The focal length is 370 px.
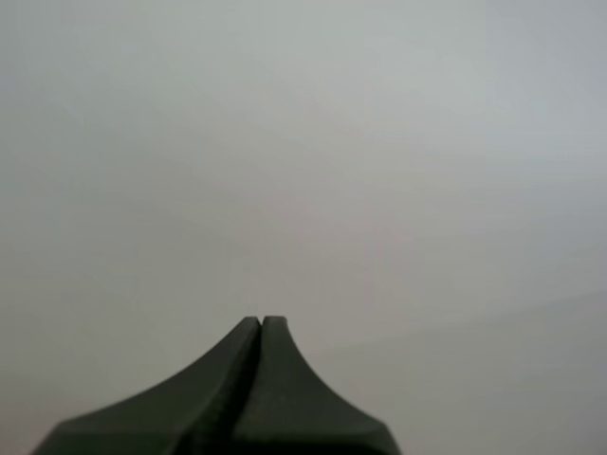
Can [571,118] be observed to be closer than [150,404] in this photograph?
No

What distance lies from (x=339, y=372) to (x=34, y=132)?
34.2 cm

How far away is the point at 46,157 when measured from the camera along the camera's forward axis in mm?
311

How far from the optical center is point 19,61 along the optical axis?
297 mm

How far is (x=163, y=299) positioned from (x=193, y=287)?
32 mm

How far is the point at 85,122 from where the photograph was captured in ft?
1.00

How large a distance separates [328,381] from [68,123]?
1.065 ft

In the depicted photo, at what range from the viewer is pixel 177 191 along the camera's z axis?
0.31 metres

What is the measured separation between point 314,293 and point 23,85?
299 mm

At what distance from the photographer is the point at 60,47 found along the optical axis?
29.3 centimetres

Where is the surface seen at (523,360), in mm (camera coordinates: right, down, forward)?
(200, 119, 334)

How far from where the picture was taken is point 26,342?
35.8cm

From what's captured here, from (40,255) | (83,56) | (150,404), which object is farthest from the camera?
(40,255)

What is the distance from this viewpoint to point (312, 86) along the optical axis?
0.29 metres

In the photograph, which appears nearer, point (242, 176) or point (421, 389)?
point (242, 176)

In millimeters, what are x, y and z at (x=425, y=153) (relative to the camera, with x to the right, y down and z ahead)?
(98, -64, 302)

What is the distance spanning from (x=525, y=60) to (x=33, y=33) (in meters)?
0.39

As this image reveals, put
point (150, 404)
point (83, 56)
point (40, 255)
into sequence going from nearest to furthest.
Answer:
point (150, 404)
point (83, 56)
point (40, 255)

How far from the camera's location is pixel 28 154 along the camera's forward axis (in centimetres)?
31.1

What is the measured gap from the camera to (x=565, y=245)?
0.31 metres

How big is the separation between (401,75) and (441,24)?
4.6 cm

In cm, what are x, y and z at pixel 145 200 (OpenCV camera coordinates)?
(-13.7, -2.6, 31.4)

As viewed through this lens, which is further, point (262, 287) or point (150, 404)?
point (262, 287)
